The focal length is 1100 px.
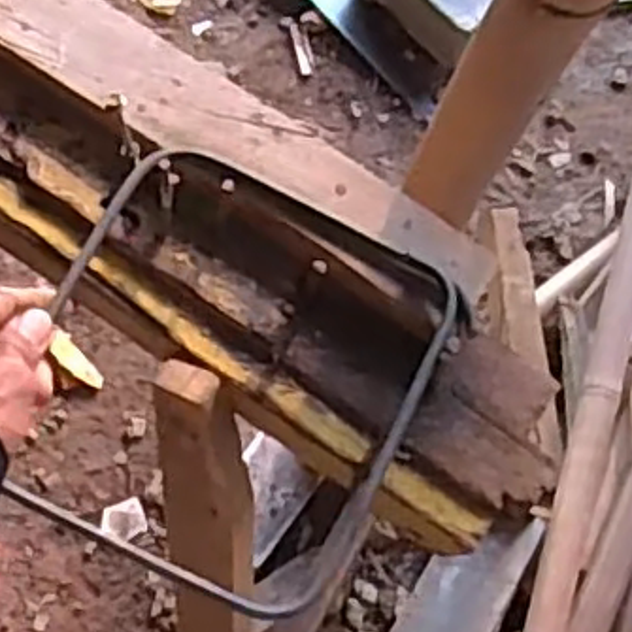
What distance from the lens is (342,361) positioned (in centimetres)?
62.1

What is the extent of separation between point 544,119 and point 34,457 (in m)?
0.946

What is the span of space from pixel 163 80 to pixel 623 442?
0.995m

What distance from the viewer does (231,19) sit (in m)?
1.764

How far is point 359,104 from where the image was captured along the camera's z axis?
5.633 feet

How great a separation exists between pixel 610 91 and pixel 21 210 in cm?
138.0

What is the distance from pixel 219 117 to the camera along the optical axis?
0.645 meters

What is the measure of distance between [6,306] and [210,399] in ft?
0.414

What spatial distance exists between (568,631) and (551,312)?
1.523 feet

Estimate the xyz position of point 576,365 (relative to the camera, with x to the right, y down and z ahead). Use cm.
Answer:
(35.9, 6.8, 153.8)

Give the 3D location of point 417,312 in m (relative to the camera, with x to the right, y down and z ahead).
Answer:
(0.055, -0.002, 0.606)

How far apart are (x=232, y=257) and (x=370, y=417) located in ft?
0.392

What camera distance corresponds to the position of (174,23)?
1.745 metres

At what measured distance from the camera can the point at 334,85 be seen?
5.667ft

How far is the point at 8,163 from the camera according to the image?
0.640m

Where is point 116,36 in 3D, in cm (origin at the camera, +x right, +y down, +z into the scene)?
(-11.9, -16.5, 65.4)

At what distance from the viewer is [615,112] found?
180.3cm

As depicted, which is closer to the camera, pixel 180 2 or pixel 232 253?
pixel 232 253

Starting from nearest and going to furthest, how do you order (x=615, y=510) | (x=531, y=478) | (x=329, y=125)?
(x=531, y=478), (x=615, y=510), (x=329, y=125)

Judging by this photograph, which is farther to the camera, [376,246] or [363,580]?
[363,580]

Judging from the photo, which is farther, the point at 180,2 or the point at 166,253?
the point at 180,2

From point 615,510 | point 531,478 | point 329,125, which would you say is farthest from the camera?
point 329,125

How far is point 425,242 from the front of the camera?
63.1 centimetres
